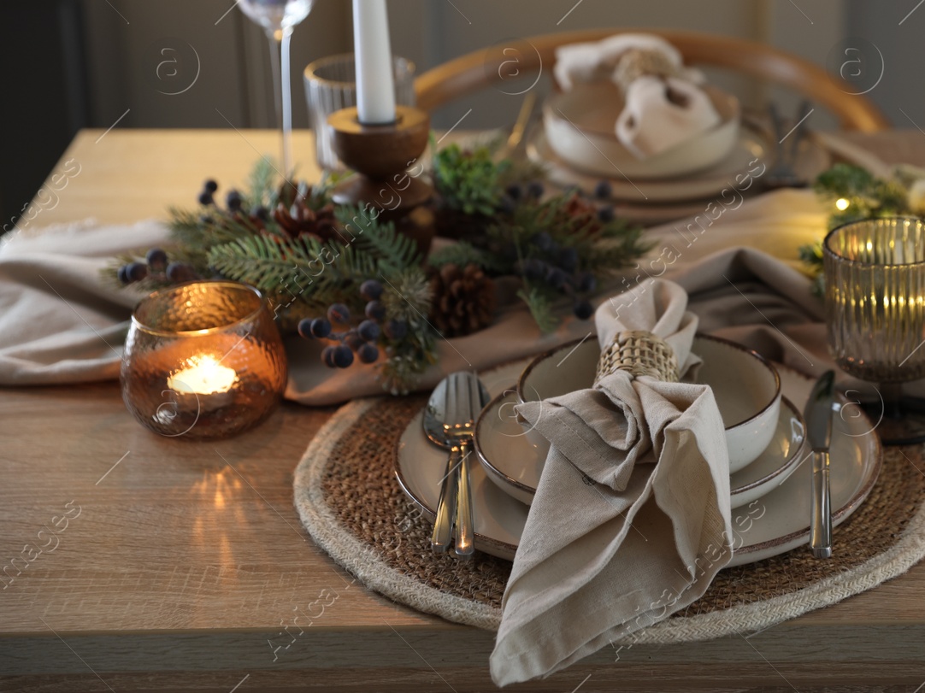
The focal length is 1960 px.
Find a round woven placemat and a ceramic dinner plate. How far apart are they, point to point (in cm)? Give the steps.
Round woven placemat: pixel (475, 588), depth ≈ 107.3 cm
Ceramic dinner plate: pixel (749, 519), depth ≈ 111.1 cm
Offset across the image ≈ 15.5 cm
Depth offset = 111.1 - 107.3 = 3.8 cm
Distance = sqrt(offset across the image^2 + depth offset^2) = sqrt(15.5^2 + 3.8^2) = 16.0 cm
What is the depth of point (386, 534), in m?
1.122
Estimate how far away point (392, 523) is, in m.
1.133
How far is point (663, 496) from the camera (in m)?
1.058
